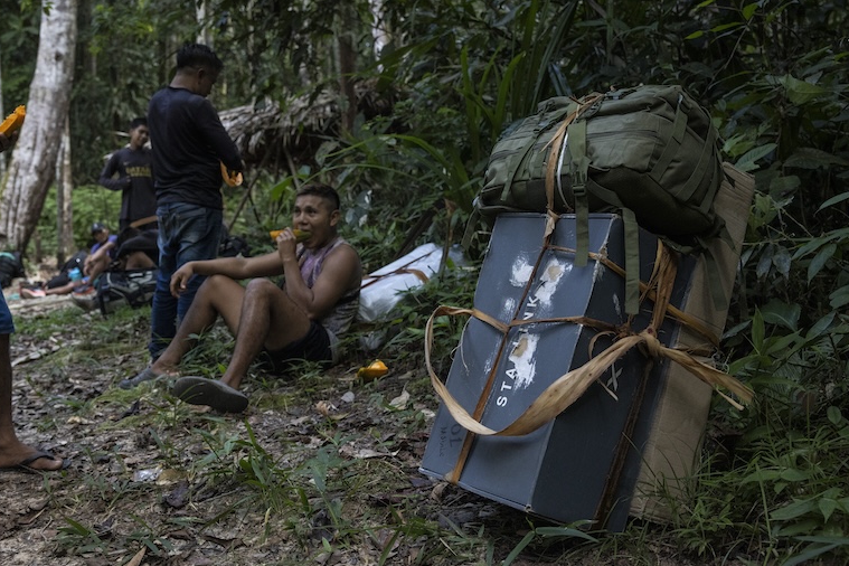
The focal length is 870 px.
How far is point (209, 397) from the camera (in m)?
3.805
